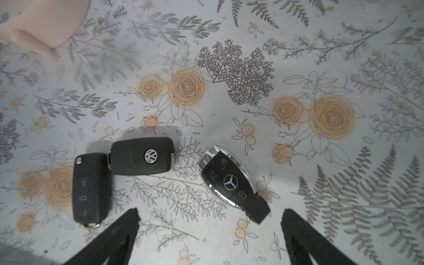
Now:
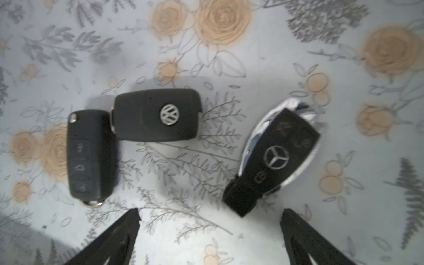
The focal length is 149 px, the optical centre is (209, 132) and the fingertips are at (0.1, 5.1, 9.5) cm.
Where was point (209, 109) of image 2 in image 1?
[180, 149]
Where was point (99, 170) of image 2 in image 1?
[98, 199]
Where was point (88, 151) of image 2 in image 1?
[90, 184]
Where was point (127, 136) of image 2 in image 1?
[121, 172]
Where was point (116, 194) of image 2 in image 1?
[110, 217]
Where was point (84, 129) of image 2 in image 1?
[88, 168]
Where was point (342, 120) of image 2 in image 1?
[264, 153]
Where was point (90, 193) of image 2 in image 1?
[90, 217]
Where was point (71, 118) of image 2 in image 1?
[77, 160]
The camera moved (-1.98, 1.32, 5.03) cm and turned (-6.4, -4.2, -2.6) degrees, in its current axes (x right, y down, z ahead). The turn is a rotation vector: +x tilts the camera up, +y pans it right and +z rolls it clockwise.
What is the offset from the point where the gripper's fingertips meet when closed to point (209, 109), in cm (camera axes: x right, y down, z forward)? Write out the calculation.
Same point in image 1: (180, 149)
Lens distortion: small, but non-square pixels can throw off triangulation
Estimated depth ≈ 10.8 cm
Right of the camera ≈ 0.0 cm
Down from the camera ≈ -1.5 cm
Offset = (right, down, depth) - fingertips = (0.0, -1.5, 10.8) - (0.1, 5.1, 9.5) = (-0.1, -6.6, 1.3) cm
Would the fingertips close on that exact spot? no
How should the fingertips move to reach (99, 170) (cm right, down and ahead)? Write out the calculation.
Same point in image 1: (98, 199)
Lens distortion: small
Corrected for the turn = (98, 199) rotated by (6.4, 4.2, 2.6) degrees = (116, 173)
Disparity in x = 116 - 99 = 17 px
Pixels from centre = 116 - 209 = -93 px
Depth = (focal length * move right - pixels from centre * move ahead) / disparity = (149 * (-1.98) - (-93) * 5.03) / 17 = (-295.02 - (-467.79)) / 17 = 172.77 / 17 = 10.2 cm
Right of the camera ≈ -7.6 cm
Down from the camera ≈ 2.4 cm
Offset = (right, down, depth) - fingertips = (-7.6, 2.4, 10.2) - (0.1, 5.1, 9.5) = (-7.7, -2.7, 0.7) cm
Would the fingertips close on that exact spot? no
